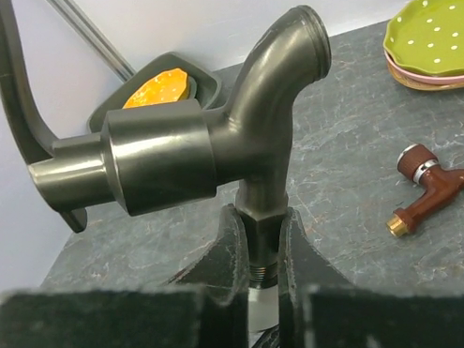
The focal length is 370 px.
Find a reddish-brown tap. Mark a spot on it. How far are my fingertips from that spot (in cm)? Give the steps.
Where the fingertips would meet: pixel (267, 218), depth ≈ 14.9 cm
Reddish-brown tap: pixel (418, 165), depth ≈ 37.8 cm
Forward = object depth - fingertip depth = 37.8 - 14.9 = 22.9 cm
Right of the fingertips ≈ 15.3 cm
Down from the fingertips ≈ -2.2 cm
Distance = sqrt(forward^2 + right^2 + down^2) = sqrt(22.9^2 + 15.3^2 + (-2.2)^2) = 27.6 cm
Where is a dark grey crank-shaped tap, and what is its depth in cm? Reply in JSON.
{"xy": [157, 157], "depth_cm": 10.3}
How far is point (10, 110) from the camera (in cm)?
9.7
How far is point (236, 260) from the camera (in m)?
0.094
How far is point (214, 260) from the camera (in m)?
0.094
